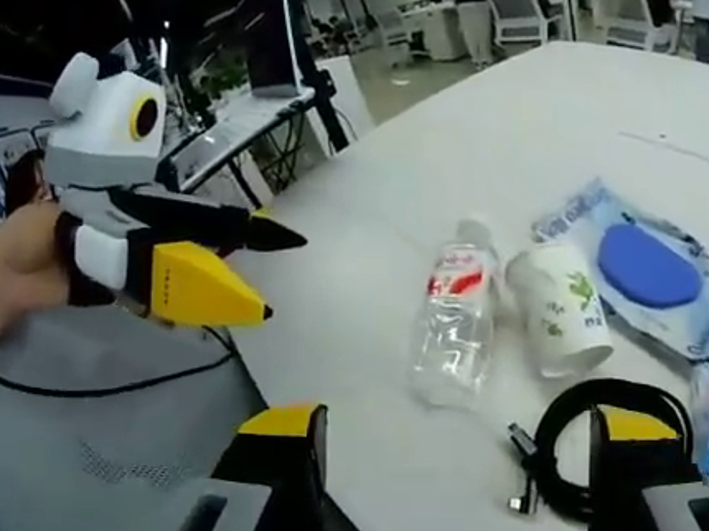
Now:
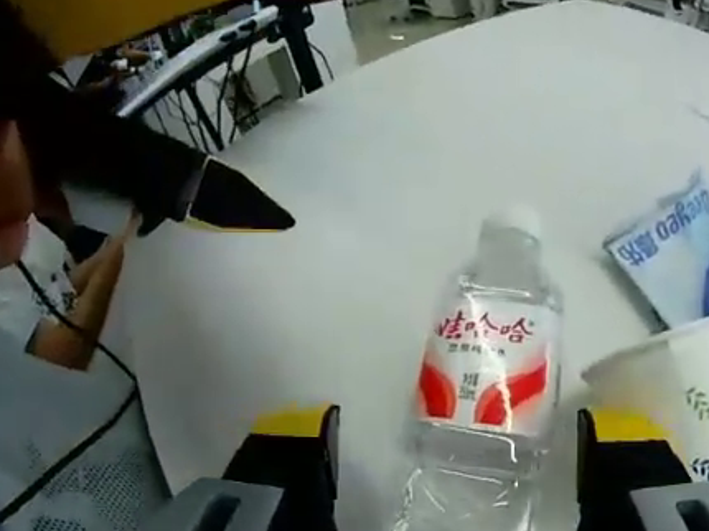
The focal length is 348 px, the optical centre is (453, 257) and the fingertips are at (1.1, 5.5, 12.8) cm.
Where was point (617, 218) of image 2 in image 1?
[541, 211]
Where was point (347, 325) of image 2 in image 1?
[375, 291]
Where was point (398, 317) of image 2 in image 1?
[405, 282]
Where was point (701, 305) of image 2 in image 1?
[597, 258]
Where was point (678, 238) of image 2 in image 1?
[583, 219]
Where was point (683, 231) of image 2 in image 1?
[586, 215]
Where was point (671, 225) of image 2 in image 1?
[577, 212]
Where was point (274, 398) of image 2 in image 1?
[320, 340]
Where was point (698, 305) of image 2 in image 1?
[595, 258]
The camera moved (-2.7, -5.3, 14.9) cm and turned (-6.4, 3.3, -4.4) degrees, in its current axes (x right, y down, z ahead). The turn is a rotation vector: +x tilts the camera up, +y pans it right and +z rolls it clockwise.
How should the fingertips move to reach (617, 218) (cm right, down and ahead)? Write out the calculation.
Match in image 1: (541, 211)
Lens distortion: too large to triangulate
Estimated depth ≈ 21.8 cm
Right of the camera ≈ 11.1 cm
Down from the camera ≈ -2.7 cm
Offset = (right, down, depth) − fingertips = (11.1, -2.7, 21.8) − (1.1, 5.5, 12.8) = (10.0, -8.2, 9.0) cm
Between the fingers? no
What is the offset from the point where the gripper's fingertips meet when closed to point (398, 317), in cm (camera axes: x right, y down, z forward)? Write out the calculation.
Match in image 1: (405, 282)
Lens distortion: small
Without the rotation = (405, 282) rotated by (6.4, -3.3, 4.4) degrees = (384, 239)
Parallax in y = 239 − 317 = -78 px
Pixels from centre = 239 − 257 = -18 px
Depth = (focal length × move down − pixels from centre × move ahead) / parallax = (348 × (-5.3) − (-18) × 14.9) / (-78) = (-1844.4 − (-268.2)) / (-78) = -1576.2 / (-78) = 20.2 cm
Right of the camera = (x − centre x) × depth / focal length = (398 − 453) × 20.2 / 348 = -3.2 cm
Down from the camera = (y − centre y) × depth / focal length = (317 − 257) × 20.2 / 348 = 3.5 cm
Offset = (right, down, depth) − fingertips = (-3.2, 3.5, 20.2) − (1.1, 5.5, 12.8) = (-4.3, -2.0, 7.4) cm
Between the fingers? no
